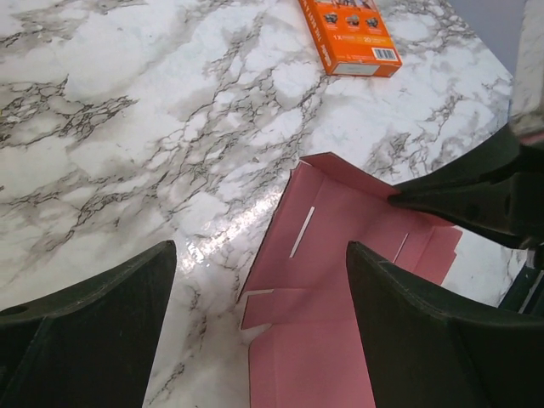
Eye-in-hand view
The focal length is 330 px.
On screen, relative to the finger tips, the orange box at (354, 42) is higher.
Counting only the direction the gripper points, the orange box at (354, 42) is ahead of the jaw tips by 31.7 cm.
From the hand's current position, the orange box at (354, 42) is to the right.
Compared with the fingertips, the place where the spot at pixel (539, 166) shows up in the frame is higher.
